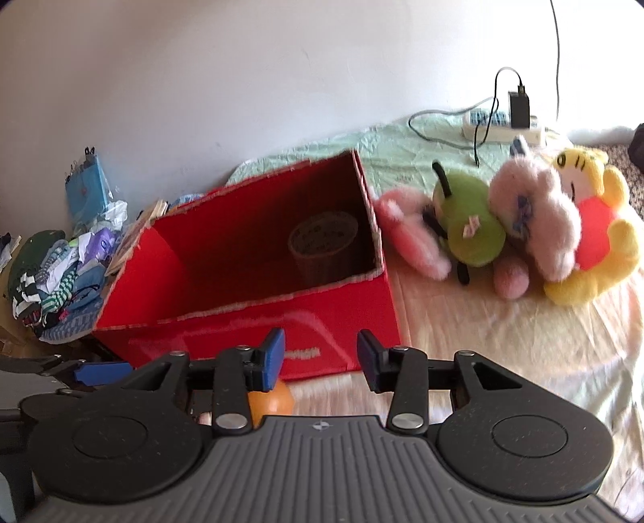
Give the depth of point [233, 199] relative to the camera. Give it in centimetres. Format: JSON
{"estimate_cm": 35.2}

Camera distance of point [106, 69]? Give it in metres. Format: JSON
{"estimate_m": 0.534}

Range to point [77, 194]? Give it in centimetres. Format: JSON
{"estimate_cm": 74.1}

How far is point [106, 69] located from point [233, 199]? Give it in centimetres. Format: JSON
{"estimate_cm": 68.4}

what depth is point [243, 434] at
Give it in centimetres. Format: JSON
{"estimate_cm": 5.1}

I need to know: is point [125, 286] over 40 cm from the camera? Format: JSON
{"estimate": false}

